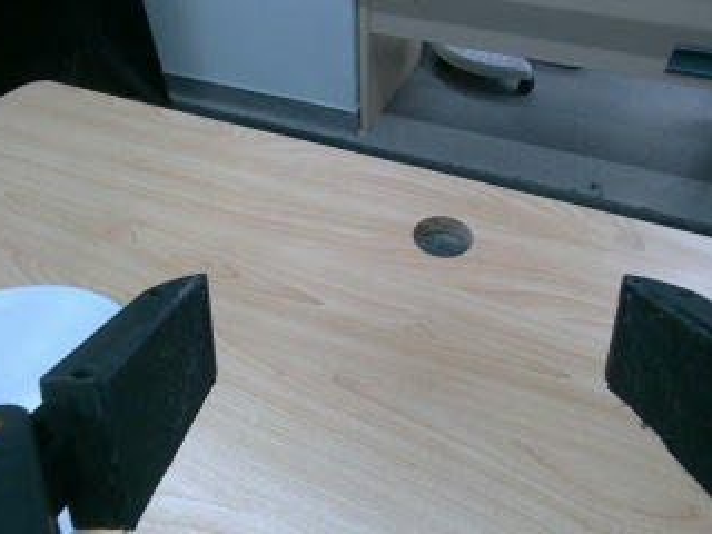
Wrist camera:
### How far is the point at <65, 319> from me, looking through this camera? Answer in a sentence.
The camera is 0.336 meters from the point at <65, 319>.

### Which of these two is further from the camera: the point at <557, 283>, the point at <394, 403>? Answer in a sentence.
The point at <557, 283> sits farther back.

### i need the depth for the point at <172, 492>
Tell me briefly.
Close to 0.269 meters.

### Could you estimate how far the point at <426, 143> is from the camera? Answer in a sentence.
The camera is 1.521 meters from the point at <426, 143>.

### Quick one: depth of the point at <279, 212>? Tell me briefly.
About 0.429 meters.

